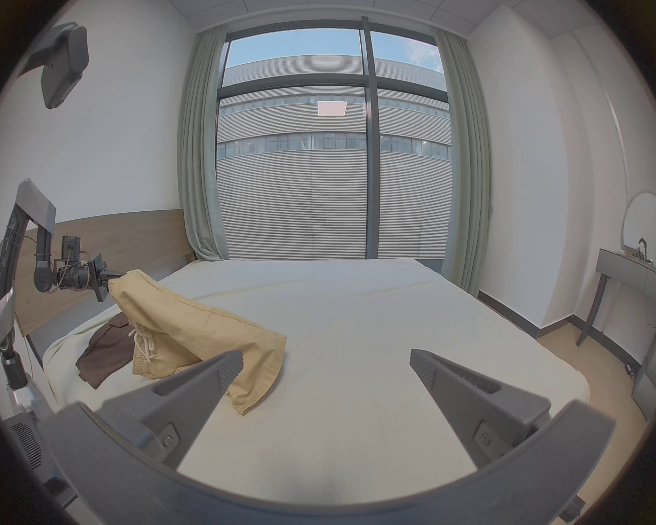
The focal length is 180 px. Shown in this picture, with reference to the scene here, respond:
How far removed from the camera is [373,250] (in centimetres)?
147.9

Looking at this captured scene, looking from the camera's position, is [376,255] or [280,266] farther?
[376,255]

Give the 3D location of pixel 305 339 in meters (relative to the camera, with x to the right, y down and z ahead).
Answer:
(-0.069, 0.242, 0.542)

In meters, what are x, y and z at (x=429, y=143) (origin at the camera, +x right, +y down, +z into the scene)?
(0.894, -1.039, 1.275)

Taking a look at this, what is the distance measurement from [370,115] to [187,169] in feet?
5.174

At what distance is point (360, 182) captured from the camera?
1.464m

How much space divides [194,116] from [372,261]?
1.949 metres

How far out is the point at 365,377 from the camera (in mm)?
399

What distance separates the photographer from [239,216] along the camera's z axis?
1478 millimetres

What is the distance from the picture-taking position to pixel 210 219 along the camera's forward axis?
1.307m

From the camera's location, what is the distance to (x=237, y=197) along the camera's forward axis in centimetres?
143.3

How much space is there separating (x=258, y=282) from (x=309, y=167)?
103.1cm

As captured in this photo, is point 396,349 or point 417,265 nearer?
point 396,349

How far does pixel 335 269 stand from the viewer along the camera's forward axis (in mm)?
1211

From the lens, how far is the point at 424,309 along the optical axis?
68.8 centimetres

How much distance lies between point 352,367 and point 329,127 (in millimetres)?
1676

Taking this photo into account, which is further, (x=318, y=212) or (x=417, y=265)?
(x=318, y=212)

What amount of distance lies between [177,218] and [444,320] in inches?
73.06

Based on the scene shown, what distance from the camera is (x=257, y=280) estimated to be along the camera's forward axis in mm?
1004

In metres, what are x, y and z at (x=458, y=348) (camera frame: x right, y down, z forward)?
(0.403, 0.264, 0.451)

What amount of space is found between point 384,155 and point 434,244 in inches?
34.99
